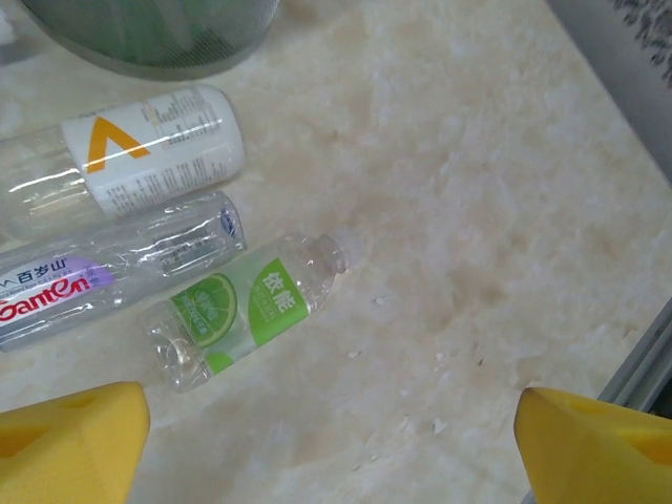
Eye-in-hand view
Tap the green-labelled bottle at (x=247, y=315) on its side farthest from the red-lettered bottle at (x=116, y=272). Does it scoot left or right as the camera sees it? left
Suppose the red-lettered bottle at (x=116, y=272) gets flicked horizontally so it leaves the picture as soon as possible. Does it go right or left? left
